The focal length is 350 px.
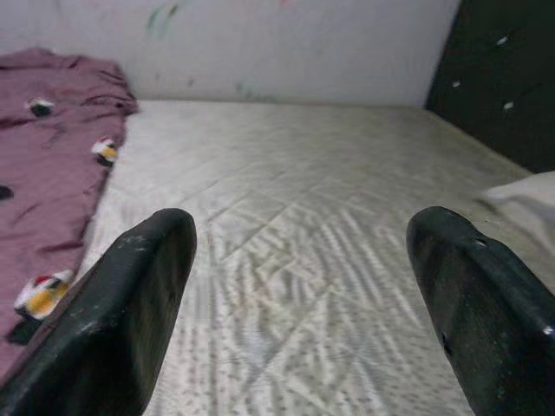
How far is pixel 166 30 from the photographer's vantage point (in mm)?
1189

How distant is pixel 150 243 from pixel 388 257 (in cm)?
68.0

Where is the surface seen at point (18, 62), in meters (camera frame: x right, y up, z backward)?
(-0.797, 0.446, -1.075)

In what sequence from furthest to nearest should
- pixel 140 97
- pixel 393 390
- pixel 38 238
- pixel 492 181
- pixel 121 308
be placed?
1. pixel 140 97
2. pixel 492 181
3. pixel 38 238
4. pixel 393 390
5. pixel 121 308

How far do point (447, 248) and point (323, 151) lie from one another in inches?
40.08

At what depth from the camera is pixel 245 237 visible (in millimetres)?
708

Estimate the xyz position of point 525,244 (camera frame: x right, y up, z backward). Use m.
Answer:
(0.567, -0.084, -0.802)

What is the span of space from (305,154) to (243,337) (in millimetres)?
645

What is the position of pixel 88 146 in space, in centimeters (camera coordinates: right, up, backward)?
(-48.5, 15.6, -88.9)

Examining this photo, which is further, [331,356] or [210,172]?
[210,172]

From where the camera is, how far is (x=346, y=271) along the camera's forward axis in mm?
657

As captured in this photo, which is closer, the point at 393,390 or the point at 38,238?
the point at 393,390

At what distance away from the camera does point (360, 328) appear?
1.818ft

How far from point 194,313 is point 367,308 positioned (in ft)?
0.924

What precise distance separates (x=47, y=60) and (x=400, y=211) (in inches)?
45.47

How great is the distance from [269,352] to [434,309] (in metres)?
0.458

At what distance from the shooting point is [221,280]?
60.7 cm

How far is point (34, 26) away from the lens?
1095 mm

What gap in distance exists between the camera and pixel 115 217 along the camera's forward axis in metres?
0.715

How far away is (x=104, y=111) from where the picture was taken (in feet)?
3.406

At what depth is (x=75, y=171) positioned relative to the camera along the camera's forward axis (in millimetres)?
797

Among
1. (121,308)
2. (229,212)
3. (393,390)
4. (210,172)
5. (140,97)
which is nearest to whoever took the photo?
(121,308)
